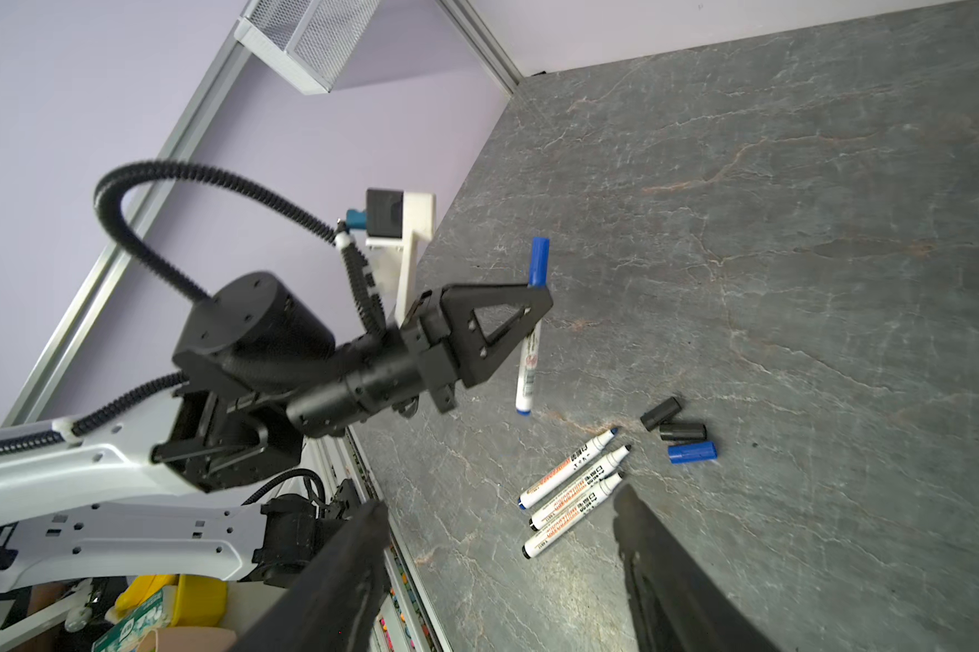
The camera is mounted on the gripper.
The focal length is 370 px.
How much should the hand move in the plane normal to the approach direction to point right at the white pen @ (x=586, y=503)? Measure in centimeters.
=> Go 7.8 cm right and 21.1 cm down.
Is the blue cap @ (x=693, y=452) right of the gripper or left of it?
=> Right, I think.
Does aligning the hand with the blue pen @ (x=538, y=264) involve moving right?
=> Yes.
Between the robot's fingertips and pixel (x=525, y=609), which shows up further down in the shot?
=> Pixel (x=525, y=609) is further down in the shot.
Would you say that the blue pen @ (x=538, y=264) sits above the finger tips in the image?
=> Yes.
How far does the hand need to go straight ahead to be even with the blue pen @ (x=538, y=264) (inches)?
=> Around 7.9 in to go.
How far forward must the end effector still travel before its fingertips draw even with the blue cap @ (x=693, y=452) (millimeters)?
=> The blue cap @ (x=693, y=452): 153 mm.
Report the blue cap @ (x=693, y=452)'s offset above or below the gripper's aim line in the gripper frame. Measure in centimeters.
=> The gripper should go 14.2 cm down.
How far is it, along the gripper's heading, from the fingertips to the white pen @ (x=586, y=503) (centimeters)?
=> About 16.3 cm.
